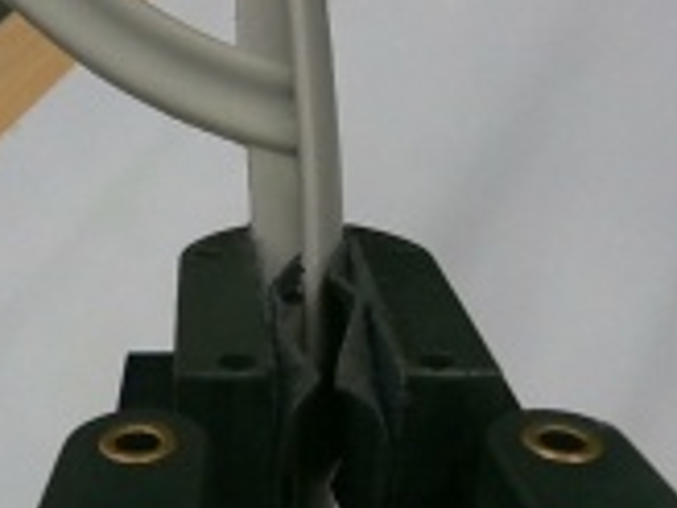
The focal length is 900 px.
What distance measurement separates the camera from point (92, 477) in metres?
0.069

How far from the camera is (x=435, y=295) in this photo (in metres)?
0.098

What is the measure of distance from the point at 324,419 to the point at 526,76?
0.314 metres

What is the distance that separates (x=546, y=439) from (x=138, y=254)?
0.277 m

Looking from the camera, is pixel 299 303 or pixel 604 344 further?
pixel 604 344

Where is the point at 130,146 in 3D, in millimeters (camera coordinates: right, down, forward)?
(-91, -46, 387)

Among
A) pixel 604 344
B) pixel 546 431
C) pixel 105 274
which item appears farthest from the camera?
pixel 105 274

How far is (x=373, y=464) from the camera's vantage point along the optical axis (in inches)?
3.40

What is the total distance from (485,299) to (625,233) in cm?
5.6

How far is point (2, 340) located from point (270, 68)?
24.4 cm

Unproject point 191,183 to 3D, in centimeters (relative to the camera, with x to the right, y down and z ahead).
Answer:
(-6.0, -2.8, 36.5)

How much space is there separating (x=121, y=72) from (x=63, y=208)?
27.3 centimetres

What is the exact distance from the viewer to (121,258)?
340 millimetres

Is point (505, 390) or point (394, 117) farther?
point (394, 117)

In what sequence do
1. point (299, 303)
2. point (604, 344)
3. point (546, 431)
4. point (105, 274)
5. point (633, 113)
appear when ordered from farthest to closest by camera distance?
point (633, 113) > point (105, 274) > point (604, 344) > point (299, 303) > point (546, 431)

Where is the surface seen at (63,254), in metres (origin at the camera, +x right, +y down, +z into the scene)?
(-0.108, 0.000, 0.344)

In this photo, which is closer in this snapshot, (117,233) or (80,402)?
(80,402)

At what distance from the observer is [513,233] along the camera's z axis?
0.327m

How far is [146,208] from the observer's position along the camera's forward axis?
0.357 meters

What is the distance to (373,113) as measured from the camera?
38.3 centimetres

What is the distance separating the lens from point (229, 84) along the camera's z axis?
0.106 m

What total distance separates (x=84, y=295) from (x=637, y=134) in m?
0.216

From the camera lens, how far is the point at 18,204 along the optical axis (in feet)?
1.208
